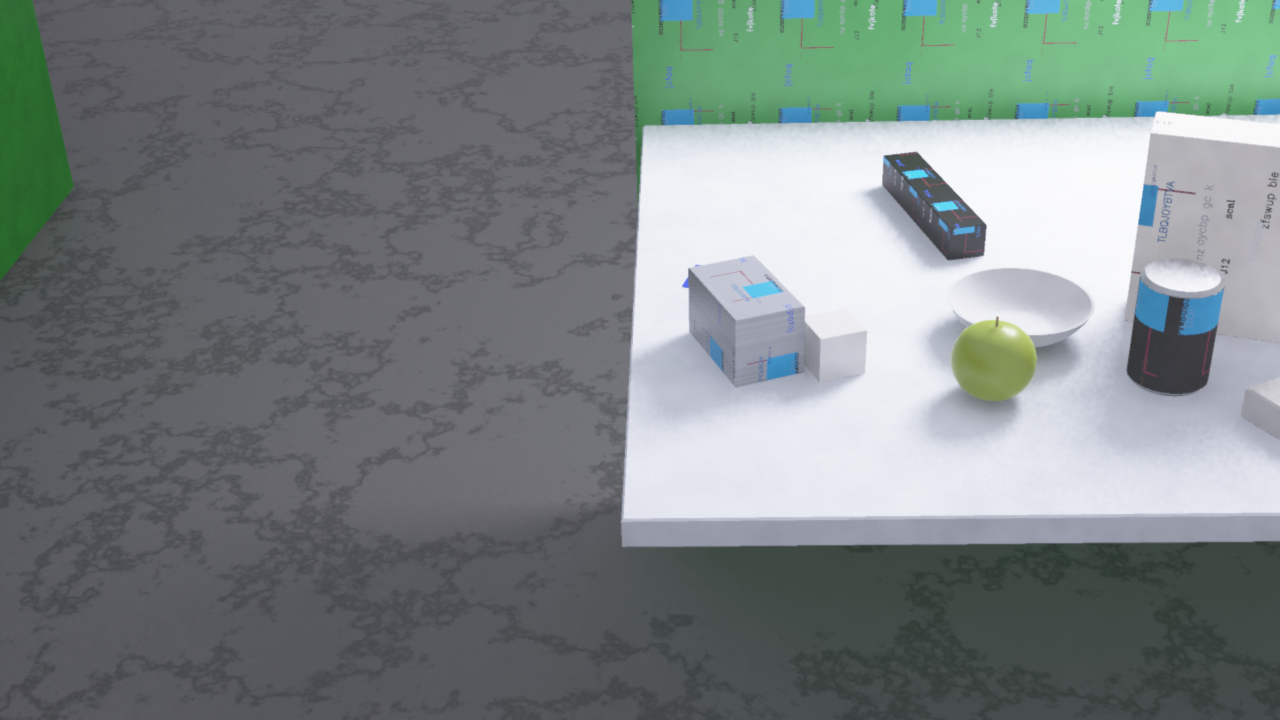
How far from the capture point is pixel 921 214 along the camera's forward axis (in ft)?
5.95

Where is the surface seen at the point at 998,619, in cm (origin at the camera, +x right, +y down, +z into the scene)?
(48.1, 34.8, 217.2)

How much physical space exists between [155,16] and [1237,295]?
361.7cm

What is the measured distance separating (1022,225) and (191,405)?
58.64 inches

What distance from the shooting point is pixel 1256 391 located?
4.748ft

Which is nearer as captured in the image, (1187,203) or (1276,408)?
(1276,408)

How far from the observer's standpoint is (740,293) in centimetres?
154.8

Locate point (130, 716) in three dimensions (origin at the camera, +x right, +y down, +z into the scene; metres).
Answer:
(-0.646, 0.452, 2.055)

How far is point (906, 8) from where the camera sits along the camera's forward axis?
2.02 m

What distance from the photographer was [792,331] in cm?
153.0

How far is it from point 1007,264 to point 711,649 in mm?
692

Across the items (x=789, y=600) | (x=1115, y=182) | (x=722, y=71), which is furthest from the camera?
(x=789, y=600)

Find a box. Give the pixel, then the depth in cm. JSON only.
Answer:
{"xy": [746, 320], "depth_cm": 150.6}

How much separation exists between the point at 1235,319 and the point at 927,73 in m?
0.62

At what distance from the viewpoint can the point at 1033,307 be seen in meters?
1.65

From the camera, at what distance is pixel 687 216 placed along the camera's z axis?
6.132 ft

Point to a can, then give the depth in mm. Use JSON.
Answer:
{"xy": [1175, 326], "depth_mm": 1464}

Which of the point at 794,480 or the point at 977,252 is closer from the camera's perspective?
the point at 794,480

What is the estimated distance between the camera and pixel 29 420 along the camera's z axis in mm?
2678
